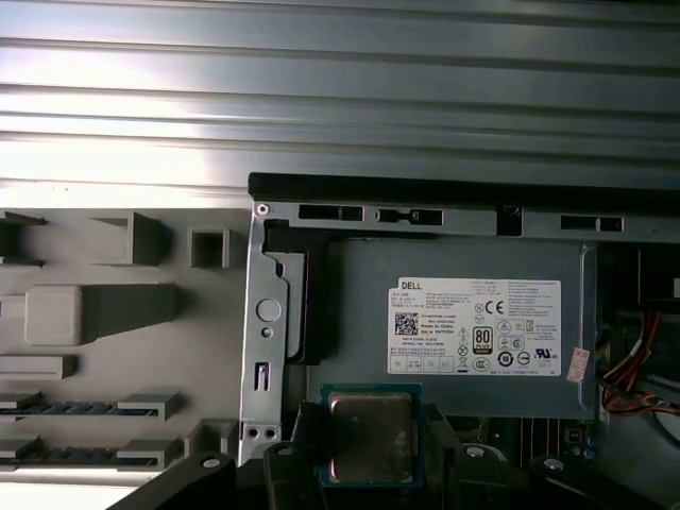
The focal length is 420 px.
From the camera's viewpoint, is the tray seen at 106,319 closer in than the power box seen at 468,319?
No

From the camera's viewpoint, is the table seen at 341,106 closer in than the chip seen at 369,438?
No

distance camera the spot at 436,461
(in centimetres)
12.3 cm

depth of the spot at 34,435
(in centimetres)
33.1 cm

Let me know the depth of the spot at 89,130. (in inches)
13.8 in

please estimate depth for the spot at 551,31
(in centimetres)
35.7 cm

